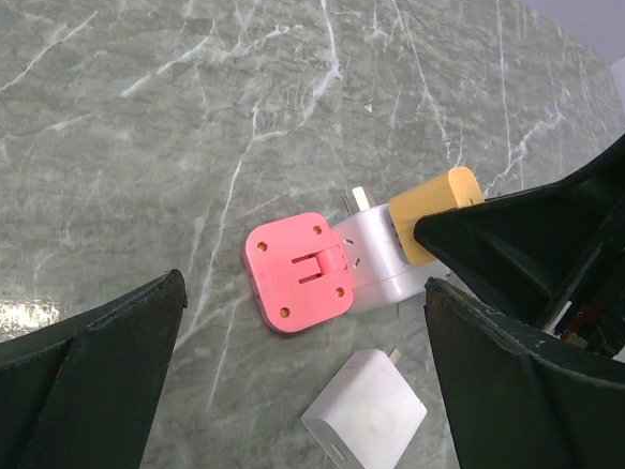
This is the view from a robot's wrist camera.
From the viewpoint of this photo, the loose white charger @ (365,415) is 23.1 centimeters away.
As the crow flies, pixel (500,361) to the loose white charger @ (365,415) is 16.3 centimeters.
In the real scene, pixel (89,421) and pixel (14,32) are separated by 23.0 centimeters, point to point.
